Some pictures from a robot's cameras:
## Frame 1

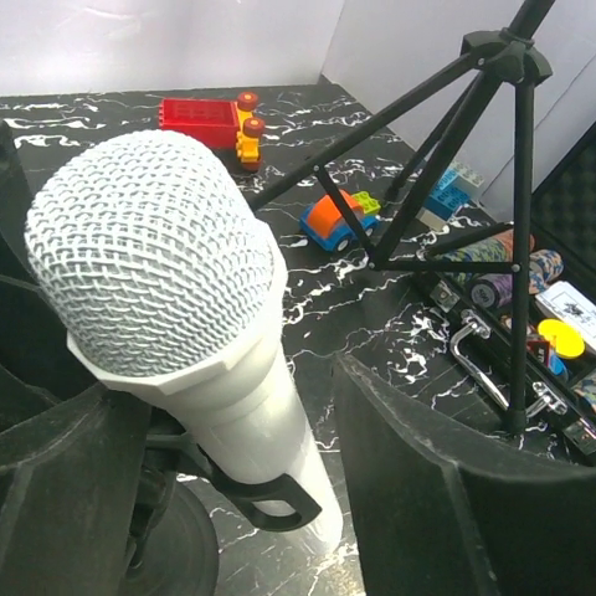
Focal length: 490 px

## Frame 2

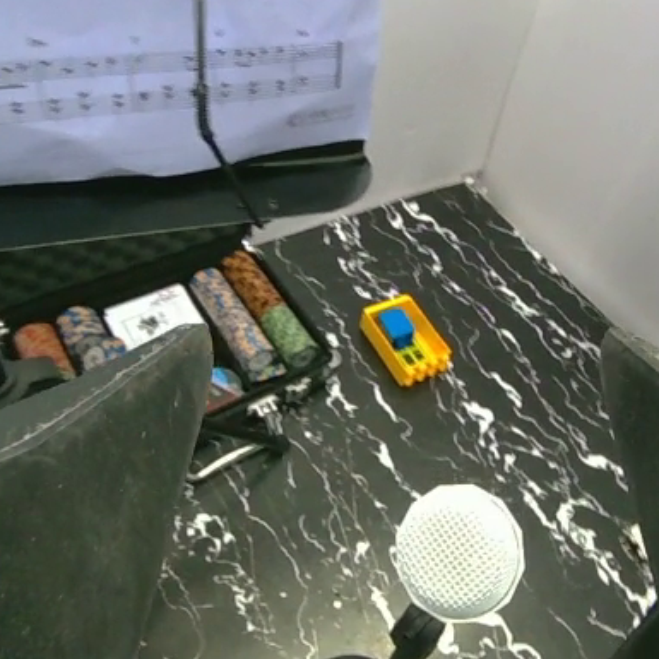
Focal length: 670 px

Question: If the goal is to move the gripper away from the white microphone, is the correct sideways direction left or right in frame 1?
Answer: right

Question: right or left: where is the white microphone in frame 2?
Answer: right

